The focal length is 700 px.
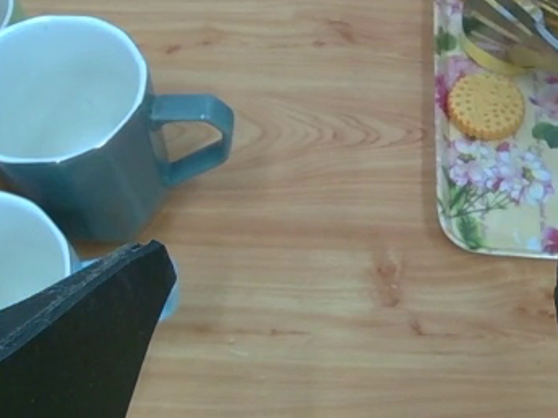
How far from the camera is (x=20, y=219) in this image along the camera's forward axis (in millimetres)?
299

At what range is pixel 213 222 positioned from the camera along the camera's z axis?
0.409m

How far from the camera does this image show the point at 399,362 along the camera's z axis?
1.205 feet

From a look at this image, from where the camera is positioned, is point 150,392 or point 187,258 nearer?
point 150,392

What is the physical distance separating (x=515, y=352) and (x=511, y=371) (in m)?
0.011

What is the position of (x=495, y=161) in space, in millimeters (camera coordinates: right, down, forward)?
(132, -29, 415)

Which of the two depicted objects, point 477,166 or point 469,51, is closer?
point 477,166

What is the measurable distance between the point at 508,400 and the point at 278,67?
0.249m

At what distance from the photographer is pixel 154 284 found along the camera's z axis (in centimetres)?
15.4

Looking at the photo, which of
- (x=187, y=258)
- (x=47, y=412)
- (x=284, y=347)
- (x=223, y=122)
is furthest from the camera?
(x=187, y=258)

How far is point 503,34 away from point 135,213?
23.7cm

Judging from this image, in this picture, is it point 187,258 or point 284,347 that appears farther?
point 187,258

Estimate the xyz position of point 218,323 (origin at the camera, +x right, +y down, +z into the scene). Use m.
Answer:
(-0.031, 0.061, 0.382)

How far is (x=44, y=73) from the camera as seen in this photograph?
0.353 m

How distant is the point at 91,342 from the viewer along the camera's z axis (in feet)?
0.387

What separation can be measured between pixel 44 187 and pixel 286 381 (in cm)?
15.2

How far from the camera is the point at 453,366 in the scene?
1.195 feet

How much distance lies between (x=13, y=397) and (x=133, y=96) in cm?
25.6

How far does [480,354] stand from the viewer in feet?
1.202

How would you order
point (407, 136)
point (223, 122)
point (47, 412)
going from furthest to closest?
point (407, 136), point (223, 122), point (47, 412)

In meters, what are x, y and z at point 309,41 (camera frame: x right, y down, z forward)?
(0.021, -0.113, 0.467)

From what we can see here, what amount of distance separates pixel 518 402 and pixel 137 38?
0.328 meters

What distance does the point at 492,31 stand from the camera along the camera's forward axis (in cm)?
41.5
